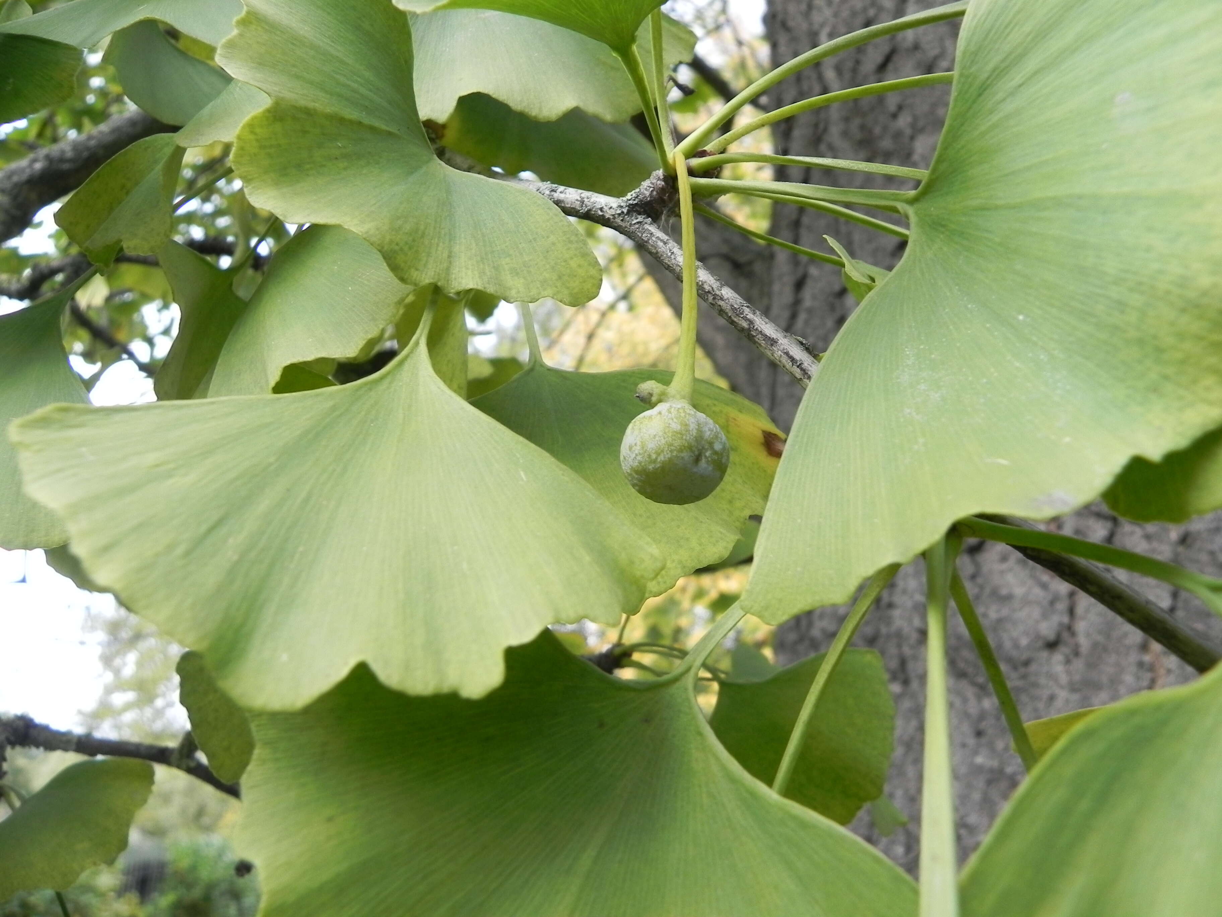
What's the biggest dimension of the green petiole at (689, 289)?
I'd say 1.4 inches.
Width of the leaf petiole at (827, 100) please.
About 0.1 inches.
Planning a pinch grasp on the round green fruit at (673, 454): how wide is it?
Somewhere near 0.6 inches.
Length of the ginkgo leaf at (336, 530) (longest side)?
I make the ginkgo leaf at (336, 530) about 3.3 inches.
How far off is the ginkgo leaf at (336, 530) from the leaf petiole at (827, 100)?
Best guess: 4.9 inches.
Tell me the distance between the tree branch at (671, 258) and the green petiole at (689, 289).
Straight line: 1.5 inches.
Of the two, the leaf petiole at (827, 100) and the green petiole at (689, 289), which is closest to the camera?
The green petiole is closest.
